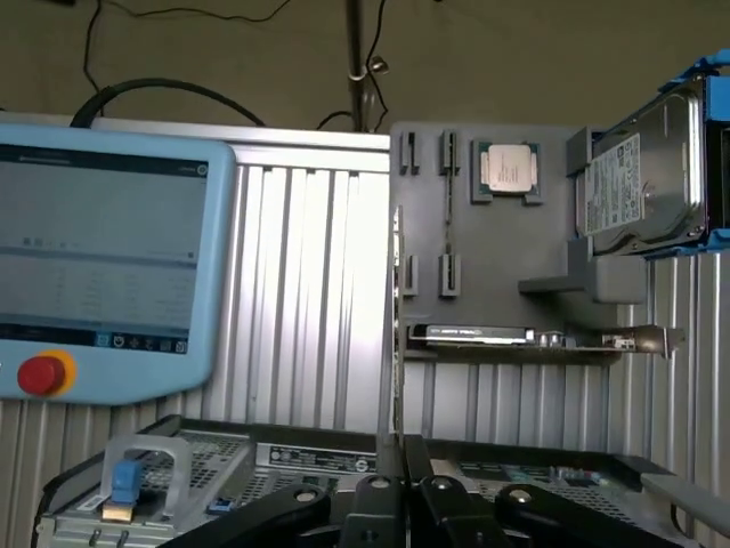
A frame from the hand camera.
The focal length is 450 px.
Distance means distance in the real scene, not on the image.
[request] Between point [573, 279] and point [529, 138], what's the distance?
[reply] Approximately 17.3 centimetres
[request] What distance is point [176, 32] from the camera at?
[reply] Approximately 129.5 centimetres
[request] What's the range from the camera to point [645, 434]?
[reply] Approximately 40.0 centimetres
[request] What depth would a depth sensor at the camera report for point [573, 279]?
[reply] Approximately 29.5 centimetres
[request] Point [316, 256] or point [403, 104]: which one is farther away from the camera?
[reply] Point [403, 104]
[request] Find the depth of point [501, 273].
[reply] Approximately 40.3 centimetres
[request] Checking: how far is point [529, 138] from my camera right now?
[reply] Approximately 41.0 centimetres
